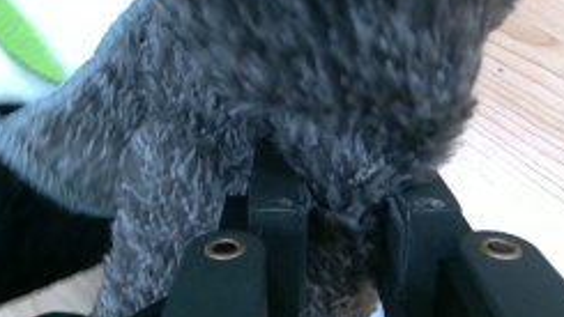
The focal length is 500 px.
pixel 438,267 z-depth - 3 inches.
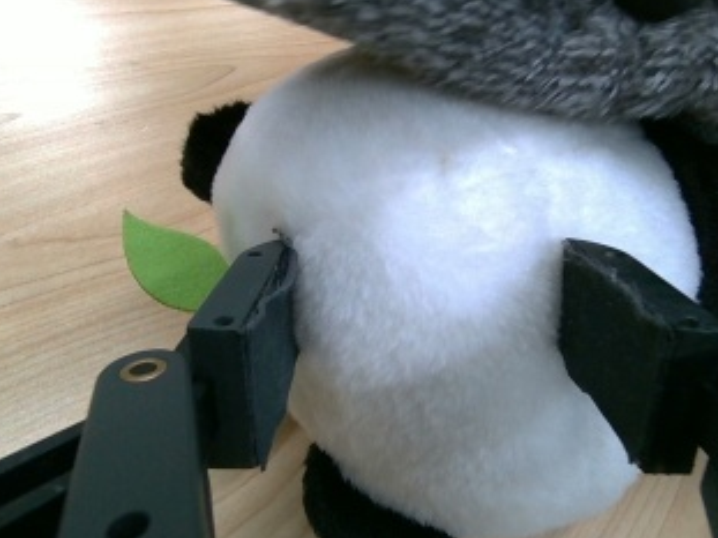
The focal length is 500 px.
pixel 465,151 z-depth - 4 inches.
